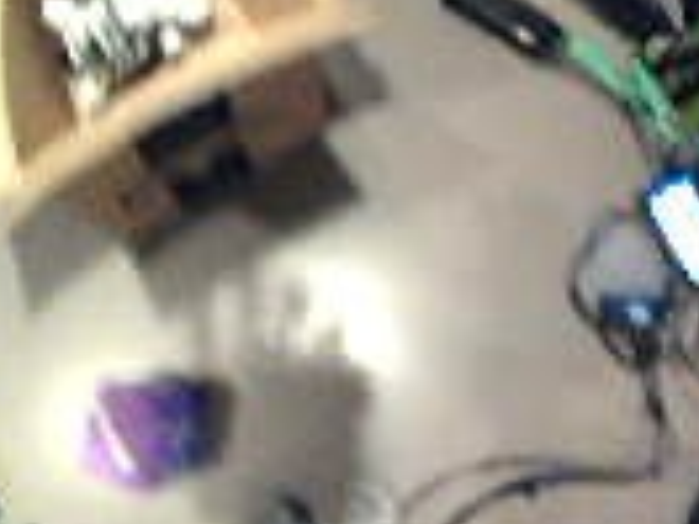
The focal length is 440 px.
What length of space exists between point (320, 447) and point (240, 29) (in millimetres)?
362

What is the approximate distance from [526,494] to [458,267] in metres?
0.22

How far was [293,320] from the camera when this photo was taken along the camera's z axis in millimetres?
339

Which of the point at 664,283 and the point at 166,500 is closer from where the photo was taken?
the point at 166,500

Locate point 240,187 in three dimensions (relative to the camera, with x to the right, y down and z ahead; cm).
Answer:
(-9.3, -6.3, 36.3)

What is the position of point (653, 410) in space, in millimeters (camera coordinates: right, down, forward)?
(323, 161, 370)

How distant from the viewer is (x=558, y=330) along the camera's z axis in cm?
38.2

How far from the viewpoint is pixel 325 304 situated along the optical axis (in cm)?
34.8

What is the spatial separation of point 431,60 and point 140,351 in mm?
407

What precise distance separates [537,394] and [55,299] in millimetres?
425

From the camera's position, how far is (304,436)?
31.2 cm

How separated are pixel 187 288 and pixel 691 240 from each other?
49.1 centimetres

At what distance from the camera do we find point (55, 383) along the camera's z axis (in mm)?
285

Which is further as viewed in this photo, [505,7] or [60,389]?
[505,7]

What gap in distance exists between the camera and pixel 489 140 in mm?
429

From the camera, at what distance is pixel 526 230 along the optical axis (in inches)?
16.09

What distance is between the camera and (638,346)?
38.3 cm

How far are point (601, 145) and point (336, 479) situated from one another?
0.48 meters

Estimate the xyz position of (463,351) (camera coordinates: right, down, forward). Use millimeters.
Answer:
(96, 77, 358)

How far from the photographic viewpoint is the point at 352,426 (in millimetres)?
321

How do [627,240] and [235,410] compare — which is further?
[627,240]
